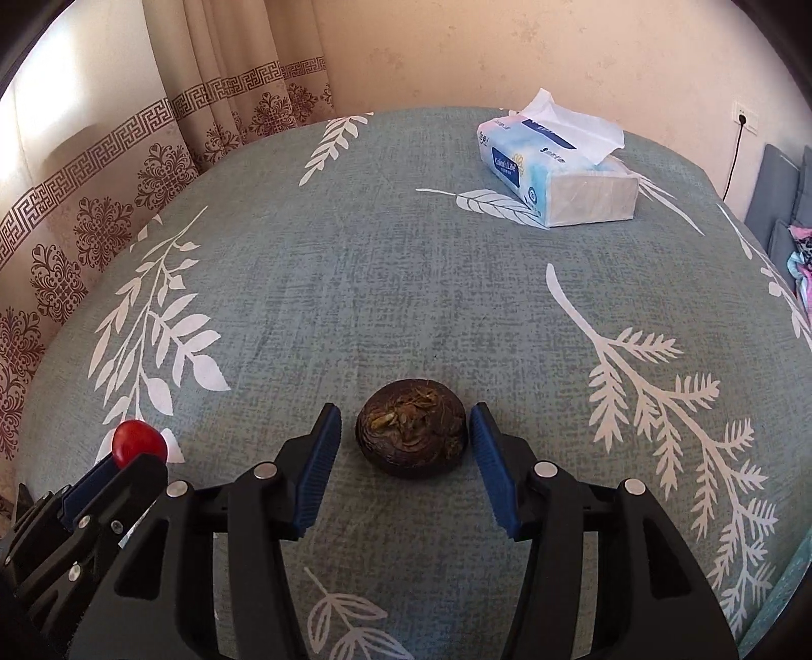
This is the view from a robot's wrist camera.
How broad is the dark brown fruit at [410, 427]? 4.1 centimetres
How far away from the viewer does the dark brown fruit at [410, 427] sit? 10.3 centimetres
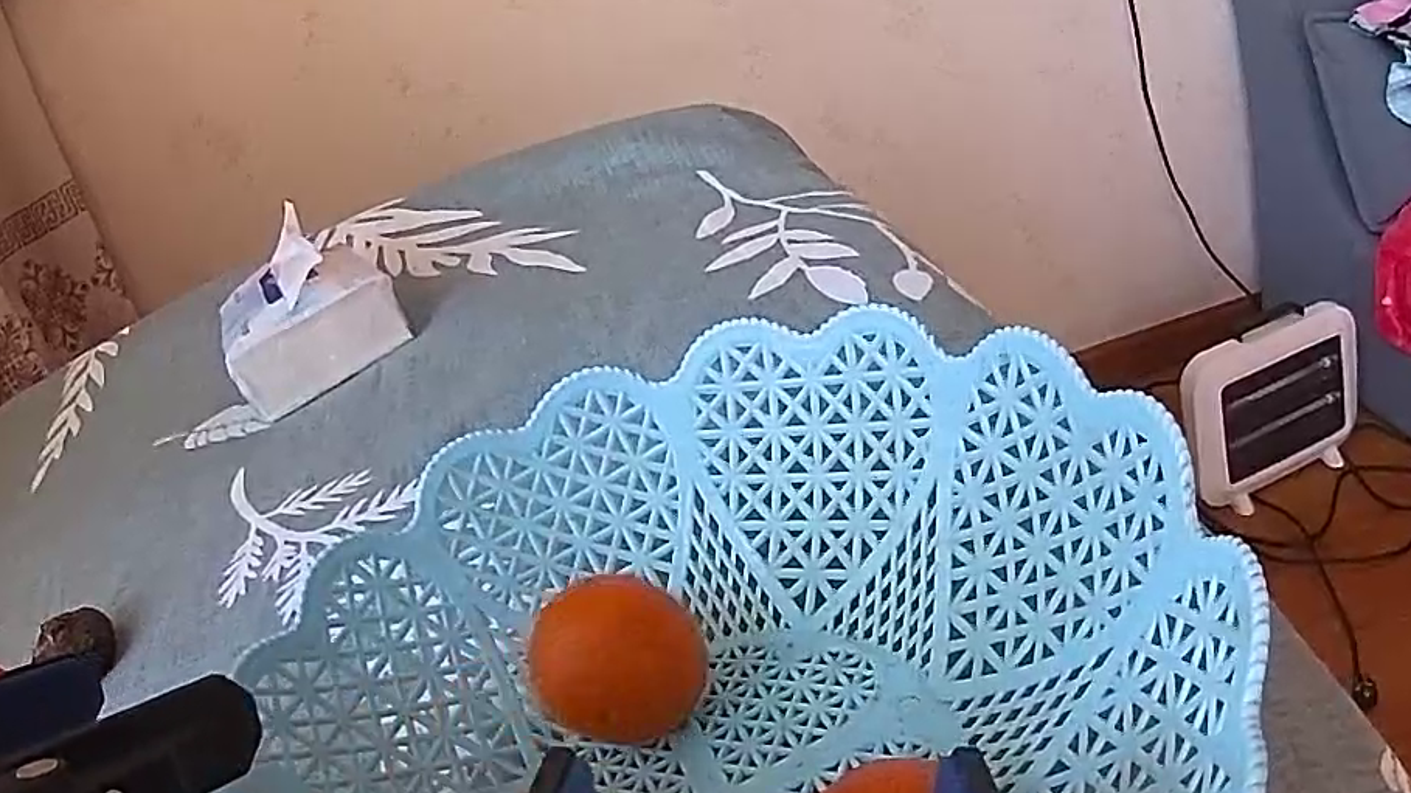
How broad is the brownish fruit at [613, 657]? 4.0 centimetres
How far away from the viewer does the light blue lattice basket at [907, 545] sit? 22.2 centimetres
